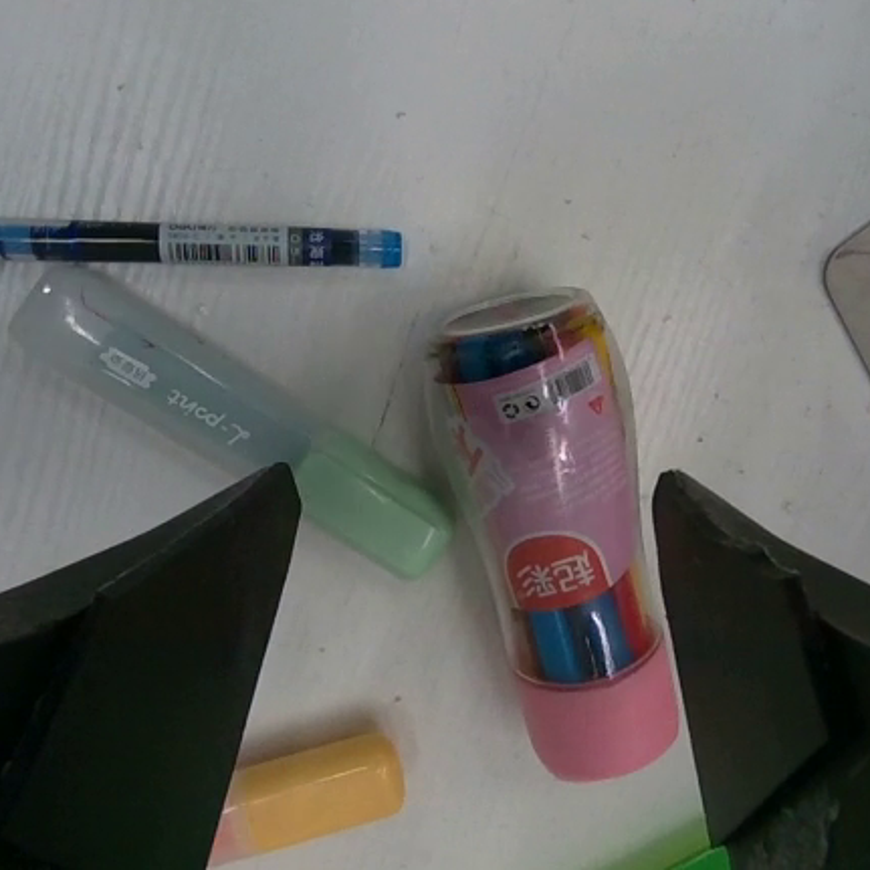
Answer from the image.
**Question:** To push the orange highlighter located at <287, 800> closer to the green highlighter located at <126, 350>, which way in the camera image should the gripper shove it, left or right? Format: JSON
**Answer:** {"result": "left"}

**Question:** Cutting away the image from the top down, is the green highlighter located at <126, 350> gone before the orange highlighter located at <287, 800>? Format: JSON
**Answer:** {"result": "yes"}

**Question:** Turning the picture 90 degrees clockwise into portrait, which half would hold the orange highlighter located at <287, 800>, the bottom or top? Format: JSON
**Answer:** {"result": "top"}

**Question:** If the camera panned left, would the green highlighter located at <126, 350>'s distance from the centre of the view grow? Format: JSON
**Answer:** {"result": "no"}

